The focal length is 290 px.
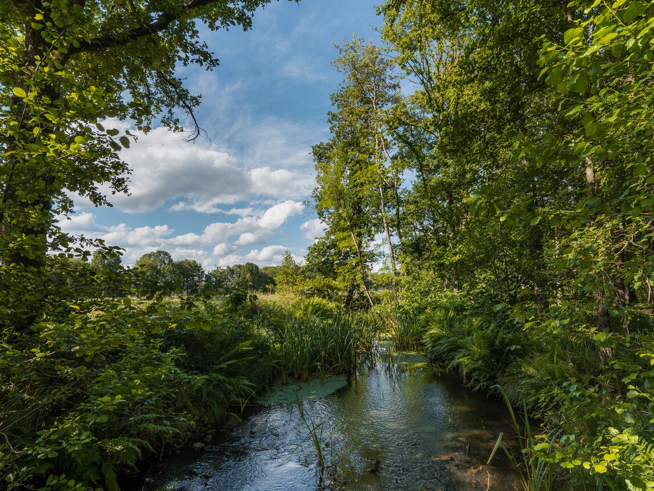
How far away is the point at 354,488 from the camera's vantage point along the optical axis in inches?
128

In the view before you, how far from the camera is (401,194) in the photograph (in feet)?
44.1

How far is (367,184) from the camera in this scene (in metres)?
10.9

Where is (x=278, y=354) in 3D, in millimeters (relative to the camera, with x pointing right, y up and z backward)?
(-1109, -2513, -6598)

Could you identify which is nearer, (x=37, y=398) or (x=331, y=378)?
(x=37, y=398)

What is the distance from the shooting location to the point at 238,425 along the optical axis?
4806 mm

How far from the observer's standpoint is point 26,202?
7.55 ft

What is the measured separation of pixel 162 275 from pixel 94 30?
1.87 m

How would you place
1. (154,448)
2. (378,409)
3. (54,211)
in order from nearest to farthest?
1. (54,211)
2. (154,448)
3. (378,409)

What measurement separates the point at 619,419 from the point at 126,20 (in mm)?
8437

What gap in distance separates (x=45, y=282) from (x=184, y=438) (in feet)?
10.6

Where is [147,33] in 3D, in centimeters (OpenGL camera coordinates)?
(-307, 361, -487)

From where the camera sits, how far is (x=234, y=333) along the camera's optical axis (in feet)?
19.5

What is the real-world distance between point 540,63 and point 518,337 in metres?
5.89

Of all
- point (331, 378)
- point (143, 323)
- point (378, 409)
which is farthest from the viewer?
point (331, 378)

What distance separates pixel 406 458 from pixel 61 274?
435 centimetres

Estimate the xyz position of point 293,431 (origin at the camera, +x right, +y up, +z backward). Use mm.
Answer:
(-537, -2957, -4552)

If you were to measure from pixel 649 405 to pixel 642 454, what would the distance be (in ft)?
2.14

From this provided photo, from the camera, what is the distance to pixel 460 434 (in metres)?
4.24

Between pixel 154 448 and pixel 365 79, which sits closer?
pixel 154 448

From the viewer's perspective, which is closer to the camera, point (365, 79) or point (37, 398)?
point (37, 398)

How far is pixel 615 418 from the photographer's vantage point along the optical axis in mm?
2722

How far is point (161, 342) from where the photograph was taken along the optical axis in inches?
182
